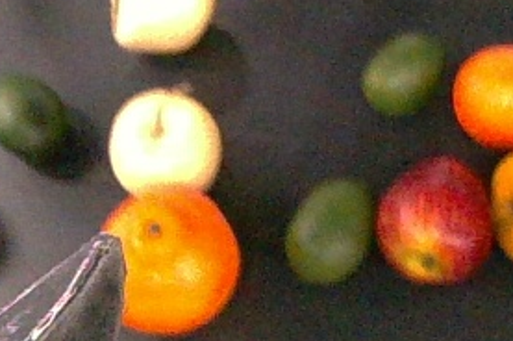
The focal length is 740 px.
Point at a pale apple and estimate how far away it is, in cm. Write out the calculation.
Pixel: (165, 139)
Endpoints: (110, 141), (221, 141)
Span in the image = 221 - 110 = 111 px
Actual span ~ 8.2 cm
Depth = focal length * actual span / span in the image = 740 * 8.2 / 111 = 54.7 cm
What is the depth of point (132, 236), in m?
0.463
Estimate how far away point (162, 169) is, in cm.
52.9
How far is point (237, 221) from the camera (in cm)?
56.6
